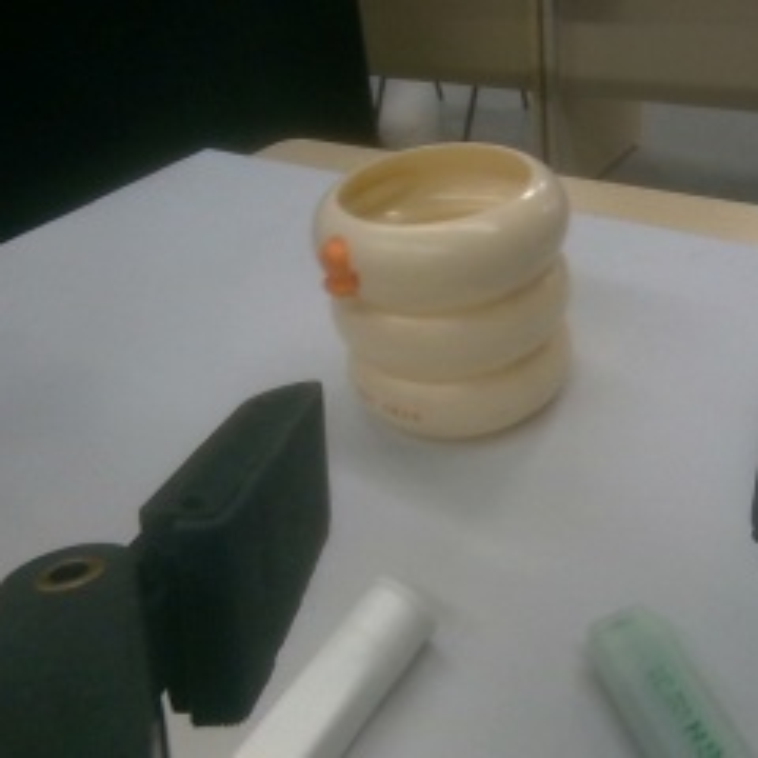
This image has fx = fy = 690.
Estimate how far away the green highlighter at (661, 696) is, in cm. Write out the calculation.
Actual span ≈ 2.7 cm
Endpoints: (620, 723), (700, 672)
Span in pixels = √((700 - 620)² + (723 - 672)²) = 95 px
Distance = focal length × actual span / span in pixels = 690 × 2.7 / 95 = 19.6 cm
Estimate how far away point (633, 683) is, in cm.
19.4
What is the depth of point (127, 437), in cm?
32.0
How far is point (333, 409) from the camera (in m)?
0.322
